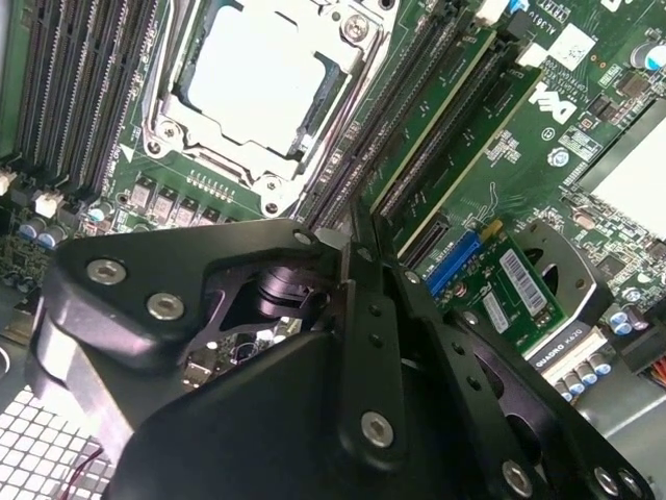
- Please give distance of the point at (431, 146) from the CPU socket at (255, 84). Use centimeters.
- 7.3 centimeters
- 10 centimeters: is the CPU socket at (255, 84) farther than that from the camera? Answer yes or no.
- yes
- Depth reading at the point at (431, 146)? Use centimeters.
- 16.8 centimeters
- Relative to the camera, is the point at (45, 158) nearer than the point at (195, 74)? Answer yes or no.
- no
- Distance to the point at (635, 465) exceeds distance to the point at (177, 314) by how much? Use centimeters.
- 13.0 centimeters
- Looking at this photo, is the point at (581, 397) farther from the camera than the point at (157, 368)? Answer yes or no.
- yes
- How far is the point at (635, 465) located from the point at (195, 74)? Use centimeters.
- 27.0 centimeters
